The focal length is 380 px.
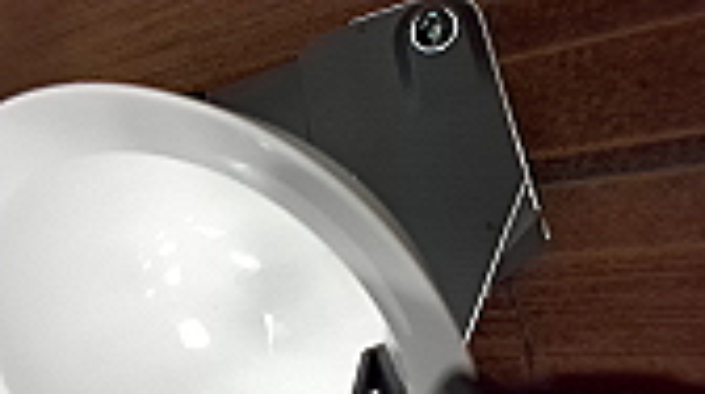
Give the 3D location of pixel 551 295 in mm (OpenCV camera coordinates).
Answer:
(321, 159, 607)

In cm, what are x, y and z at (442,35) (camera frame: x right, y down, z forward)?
(9.6, -17.1, 40.2)

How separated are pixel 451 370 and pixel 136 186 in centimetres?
12.8

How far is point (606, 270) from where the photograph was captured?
58.5 centimetres

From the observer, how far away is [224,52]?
0.848 metres

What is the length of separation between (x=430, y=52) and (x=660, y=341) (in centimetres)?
54.9

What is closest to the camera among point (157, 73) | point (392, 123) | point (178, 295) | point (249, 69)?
point (178, 295)

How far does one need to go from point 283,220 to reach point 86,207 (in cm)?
7.6

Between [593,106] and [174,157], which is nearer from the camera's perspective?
[174,157]

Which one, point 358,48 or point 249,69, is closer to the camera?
point 358,48

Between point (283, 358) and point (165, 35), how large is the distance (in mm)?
974

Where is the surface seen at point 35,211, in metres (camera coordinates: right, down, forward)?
(-0.120, 0.006, 0.144)

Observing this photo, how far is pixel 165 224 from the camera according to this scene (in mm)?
149

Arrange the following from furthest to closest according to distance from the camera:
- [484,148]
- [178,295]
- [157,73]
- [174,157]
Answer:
[157,73], [484,148], [178,295], [174,157]

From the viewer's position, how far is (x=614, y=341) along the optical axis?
0.579 metres

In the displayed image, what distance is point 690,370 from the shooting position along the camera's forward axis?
0.551 meters

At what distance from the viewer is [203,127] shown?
0.119 metres

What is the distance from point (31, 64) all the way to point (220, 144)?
4.376 feet

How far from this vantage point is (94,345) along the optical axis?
153 millimetres

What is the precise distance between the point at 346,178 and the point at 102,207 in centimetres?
9.7

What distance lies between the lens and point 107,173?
0.459ft

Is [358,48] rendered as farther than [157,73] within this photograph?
No

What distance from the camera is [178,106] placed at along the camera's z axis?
0.387 feet
